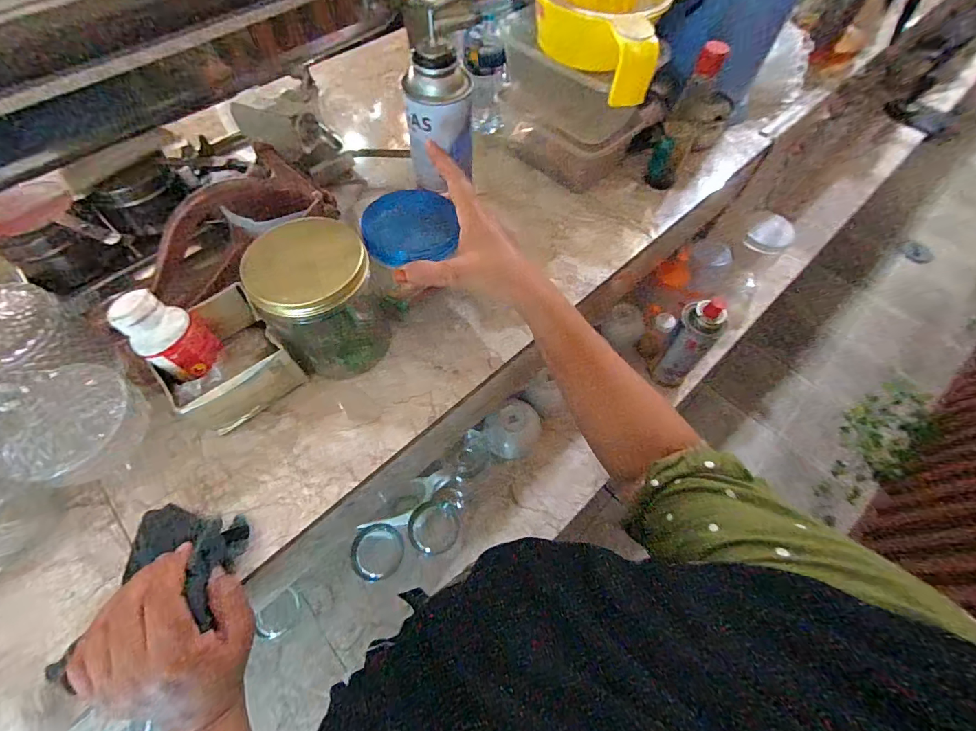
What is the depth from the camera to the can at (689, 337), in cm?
69.1
